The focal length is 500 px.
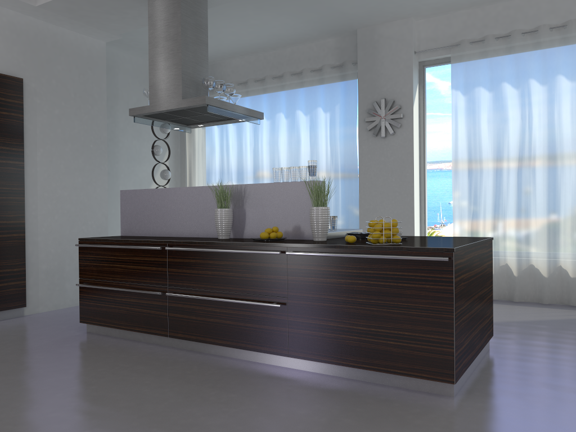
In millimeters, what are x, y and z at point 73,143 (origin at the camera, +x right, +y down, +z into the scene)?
(-2495, -847, 5800)

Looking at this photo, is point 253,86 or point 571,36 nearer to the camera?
point 571,36

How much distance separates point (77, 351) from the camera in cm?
387

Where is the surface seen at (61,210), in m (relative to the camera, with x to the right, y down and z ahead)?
(-2.57, -0.06, 5.67)

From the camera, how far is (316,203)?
11.8 ft

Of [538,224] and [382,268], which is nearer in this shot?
[382,268]

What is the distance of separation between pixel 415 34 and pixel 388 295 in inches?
177

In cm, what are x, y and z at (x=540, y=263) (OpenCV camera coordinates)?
(284, 53, 560)

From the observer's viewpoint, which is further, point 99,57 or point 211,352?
point 99,57

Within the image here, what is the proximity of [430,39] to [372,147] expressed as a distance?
1526mm

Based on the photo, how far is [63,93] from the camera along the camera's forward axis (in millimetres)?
5697

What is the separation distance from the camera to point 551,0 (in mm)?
5596

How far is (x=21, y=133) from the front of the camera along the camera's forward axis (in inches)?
205

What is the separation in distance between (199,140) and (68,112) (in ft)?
8.83

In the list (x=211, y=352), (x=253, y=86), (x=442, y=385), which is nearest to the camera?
(x=442, y=385)

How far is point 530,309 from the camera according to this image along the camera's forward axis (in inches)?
211

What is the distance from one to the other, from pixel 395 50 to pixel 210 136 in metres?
3.26

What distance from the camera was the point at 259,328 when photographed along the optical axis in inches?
136

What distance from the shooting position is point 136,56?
7698 millimetres

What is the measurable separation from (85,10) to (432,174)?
14.7 ft

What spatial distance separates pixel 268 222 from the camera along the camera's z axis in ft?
13.1

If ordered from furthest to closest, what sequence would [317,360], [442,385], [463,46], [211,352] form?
[463,46] → [211,352] → [317,360] → [442,385]

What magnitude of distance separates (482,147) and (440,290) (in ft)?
12.0
